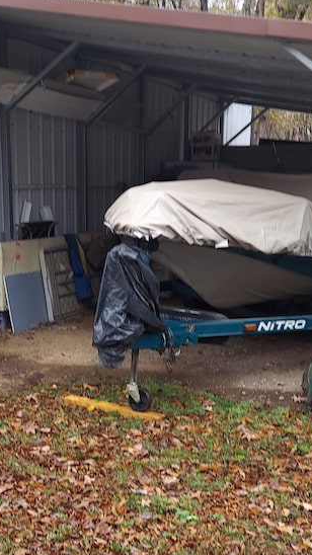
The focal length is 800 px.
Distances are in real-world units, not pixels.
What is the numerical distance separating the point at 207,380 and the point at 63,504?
3.45m

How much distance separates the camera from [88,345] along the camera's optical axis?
958 centimetres

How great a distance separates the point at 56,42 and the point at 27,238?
272cm

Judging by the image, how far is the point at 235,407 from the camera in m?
7.06

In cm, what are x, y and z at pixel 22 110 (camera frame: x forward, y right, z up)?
(1101, -179, 223)

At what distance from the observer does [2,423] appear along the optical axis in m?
6.42

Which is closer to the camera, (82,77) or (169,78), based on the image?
(82,77)

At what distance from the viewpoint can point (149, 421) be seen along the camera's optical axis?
6625 mm

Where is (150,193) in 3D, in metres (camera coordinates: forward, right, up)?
(7.22, -0.05, 0.73)

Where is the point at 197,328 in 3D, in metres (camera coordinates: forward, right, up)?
(7.46, 0.38, -0.48)

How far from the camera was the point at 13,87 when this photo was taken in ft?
33.0

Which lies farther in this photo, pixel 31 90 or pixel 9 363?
pixel 31 90

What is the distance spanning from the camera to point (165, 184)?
762 centimetres

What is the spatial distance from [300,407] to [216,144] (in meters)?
10.7

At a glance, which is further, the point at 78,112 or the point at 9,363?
the point at 78,112

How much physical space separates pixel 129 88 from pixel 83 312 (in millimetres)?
4505

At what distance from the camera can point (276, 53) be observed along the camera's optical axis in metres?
7.32

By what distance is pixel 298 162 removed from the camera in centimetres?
1540

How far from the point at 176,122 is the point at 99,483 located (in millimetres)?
12610

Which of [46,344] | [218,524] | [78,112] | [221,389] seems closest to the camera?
[218,524]

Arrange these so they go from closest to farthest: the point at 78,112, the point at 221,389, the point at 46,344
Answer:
the point at 221,389 < the point at 46,344 < the point at 78,112

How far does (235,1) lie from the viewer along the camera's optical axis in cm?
2388

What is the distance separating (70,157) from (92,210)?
1.14 m
